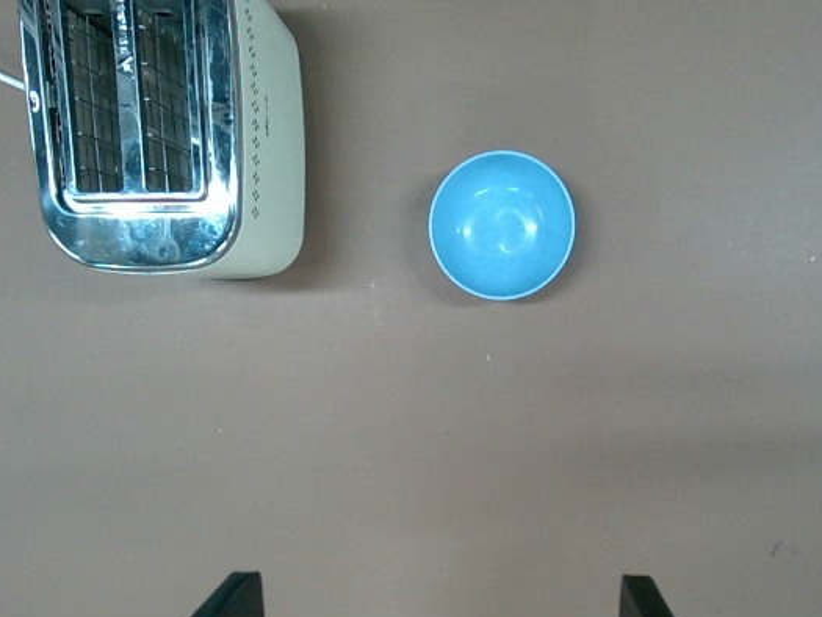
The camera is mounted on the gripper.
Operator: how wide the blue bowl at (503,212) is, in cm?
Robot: 13.6 centimetres
